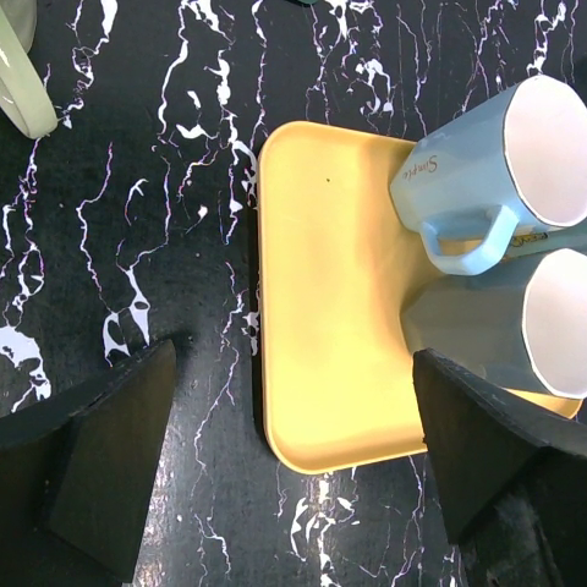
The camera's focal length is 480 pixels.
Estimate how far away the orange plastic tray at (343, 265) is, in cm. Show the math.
True size ≈ 22.1 cm
Opposite edges: (346, 130), (354, 465)
Apparent size = sqrt((354 - 346)^2 + (465 - 130)^2) = 335 px
Distance = focal length * true size / apparent size = 480 * 22.1 / 335 = 31.7 cm
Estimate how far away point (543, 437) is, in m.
0.08
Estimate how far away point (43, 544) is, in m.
0.07
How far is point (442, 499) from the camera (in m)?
0.12
